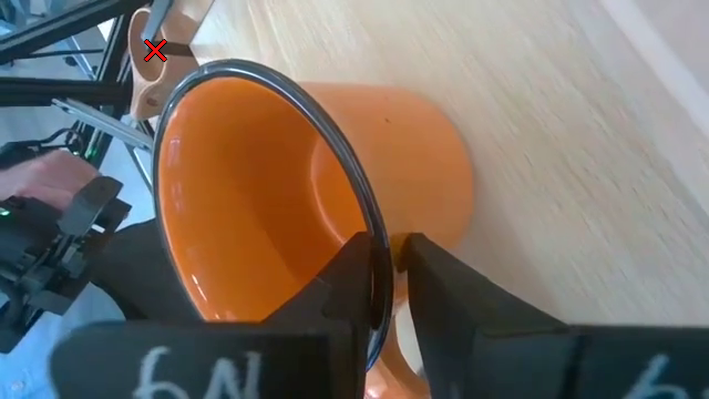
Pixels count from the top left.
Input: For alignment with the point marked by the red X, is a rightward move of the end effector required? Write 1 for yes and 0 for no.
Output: 0
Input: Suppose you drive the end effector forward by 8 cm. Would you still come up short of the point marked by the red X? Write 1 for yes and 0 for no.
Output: 1
